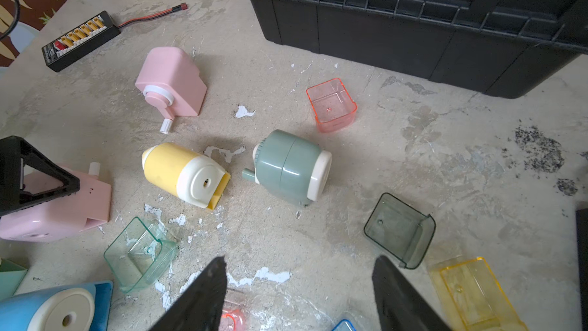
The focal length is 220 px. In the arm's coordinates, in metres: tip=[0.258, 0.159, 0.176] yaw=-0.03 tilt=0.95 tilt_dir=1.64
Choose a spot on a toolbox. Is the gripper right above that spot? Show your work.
Toolbox: pixel (426, 0)
Spot straight below the gripper: (319, 266)
Offset right in the picture: about 0.126 m
Offset up in the picture: about 0.229 m
Picture right, in the arm's axes = (cos(yaw), sin(yaw)) = (cos(-0.03), sin(-0.03)) = (1.000, -0.030)
Picture up, in the arm's axes = (-sin(yaw), cos(yaw)) = (0.030, 1.000)
Move = offset right * picture right + offset up * picture up = 0.126 * (1.000, -0.030) + 0.229 * (0.030, 1.000) = (0.133, 0.225) m
New position = tip + move = (0.258, 0.159) + (0.133, 0.225) = (0.391, 0.384) m
Length of the move = sqrt(0.133^2 + 0.225^2) = 0.261 m
Lined up (within 0.02 m)? 0.261 >= 0.02, so no
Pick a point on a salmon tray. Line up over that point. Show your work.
Salmon tray: pixel (332, 105)
Spot straight below the gripper: (319, 266)
Offset right in the picture: about 0.026 m
Offset up in the picture: about 0.197 m
Picture right, in the arm's axes = (cos(yaw), sin(yaw)) = (cos(-0.03), sin(-0.03)) = (1.000, -0.030)
Picture up, in the arm's axes = (-sin(yaw), cos(yaw)) = (0.030, 1.000)
Move = offset right * picture right + offset up * picture up = 0.026 * (1.000, -0.030) + 0.197 * (0.030, 1.000) = (0.032, 0.196) m
New position = tip + move = (0.258, 0.159) + (0.032, 0.196) = (0.290, 0.355) m
Length of the move = sqrt(0.032^2 + 0.196^2) = 0.199 m
Lined up before the move (within 0.02 m)? 0.199 >= 0.02, so no
